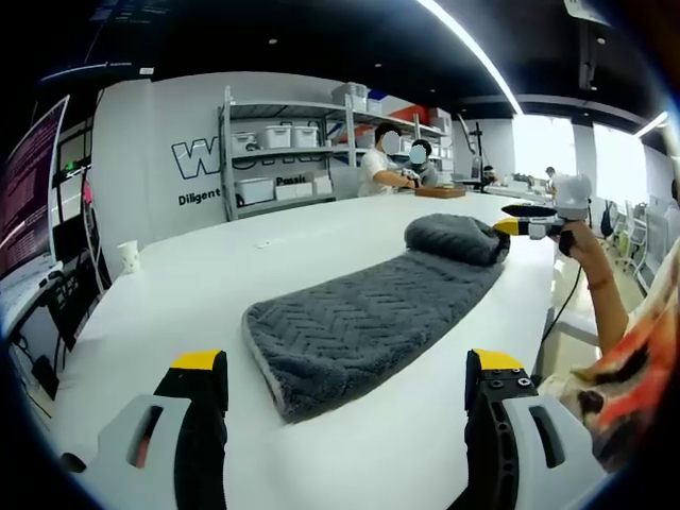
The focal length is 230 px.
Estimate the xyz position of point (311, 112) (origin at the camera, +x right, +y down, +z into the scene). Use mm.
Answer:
(-427, -1857, 2493)

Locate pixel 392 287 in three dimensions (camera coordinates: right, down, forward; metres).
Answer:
(0.062, 0.042, 0.287)

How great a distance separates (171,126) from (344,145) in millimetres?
2411

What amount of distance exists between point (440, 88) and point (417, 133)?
4.887 feet

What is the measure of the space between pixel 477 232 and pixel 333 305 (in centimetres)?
25.9

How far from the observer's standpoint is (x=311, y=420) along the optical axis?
0.418ft

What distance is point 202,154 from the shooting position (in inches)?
81.69

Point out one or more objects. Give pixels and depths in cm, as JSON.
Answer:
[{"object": "white table", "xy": [213, 287], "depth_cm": 33.6}]

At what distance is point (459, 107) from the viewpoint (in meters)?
4.345

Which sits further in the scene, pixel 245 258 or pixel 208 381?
pixel 245 258

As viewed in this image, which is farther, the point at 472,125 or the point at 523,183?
the point at 472,125

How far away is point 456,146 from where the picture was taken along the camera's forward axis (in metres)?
5.265

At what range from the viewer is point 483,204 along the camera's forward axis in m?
1.045

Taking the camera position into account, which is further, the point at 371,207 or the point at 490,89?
the point at 490,89

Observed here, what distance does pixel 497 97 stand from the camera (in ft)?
11.016

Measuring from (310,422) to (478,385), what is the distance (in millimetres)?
116

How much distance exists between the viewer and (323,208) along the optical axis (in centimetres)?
110.9

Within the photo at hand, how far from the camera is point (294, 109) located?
228.9 cm
